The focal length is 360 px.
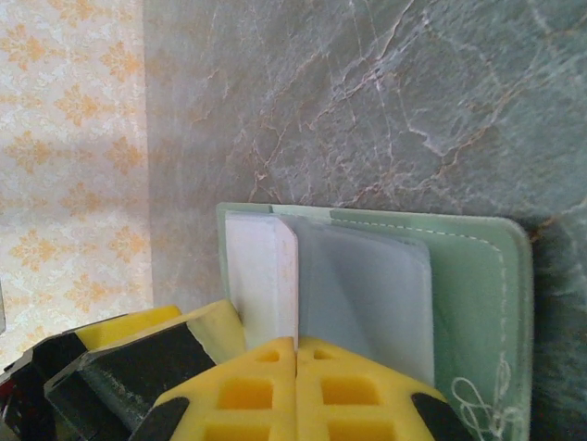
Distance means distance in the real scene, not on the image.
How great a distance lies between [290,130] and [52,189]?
1.731ft

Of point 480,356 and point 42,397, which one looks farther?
point 42,397

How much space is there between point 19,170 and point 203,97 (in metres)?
0.42

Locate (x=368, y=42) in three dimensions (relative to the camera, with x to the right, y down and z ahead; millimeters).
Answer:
(20, -48, 96)

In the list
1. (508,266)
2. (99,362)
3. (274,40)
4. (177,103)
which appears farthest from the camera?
(177,103)

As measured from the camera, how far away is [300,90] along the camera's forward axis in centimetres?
13.0

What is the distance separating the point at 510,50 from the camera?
0.06m

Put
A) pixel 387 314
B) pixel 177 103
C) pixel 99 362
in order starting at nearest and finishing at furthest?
pixel 387 314
pixel 99 362
pixel 177 103

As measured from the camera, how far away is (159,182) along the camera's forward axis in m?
0.45

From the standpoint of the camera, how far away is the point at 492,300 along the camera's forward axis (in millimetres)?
67

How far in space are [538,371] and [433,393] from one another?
0.02m

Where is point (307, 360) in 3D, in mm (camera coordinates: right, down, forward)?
(3, 30, 77)

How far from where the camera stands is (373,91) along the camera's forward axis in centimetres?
9.6

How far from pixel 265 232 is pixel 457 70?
9.8 centimetres

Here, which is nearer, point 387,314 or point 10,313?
point 387,314

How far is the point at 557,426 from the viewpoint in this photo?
0.196 ft

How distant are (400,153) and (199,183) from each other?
205mm

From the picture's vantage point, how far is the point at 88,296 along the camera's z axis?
0.56 metres

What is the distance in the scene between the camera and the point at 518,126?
6.3 cm

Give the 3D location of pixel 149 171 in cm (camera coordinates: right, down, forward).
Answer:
(-21.6, -7.3, 54.3)

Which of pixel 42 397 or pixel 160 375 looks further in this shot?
pixel 42 397

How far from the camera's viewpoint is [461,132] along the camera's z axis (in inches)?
2.87
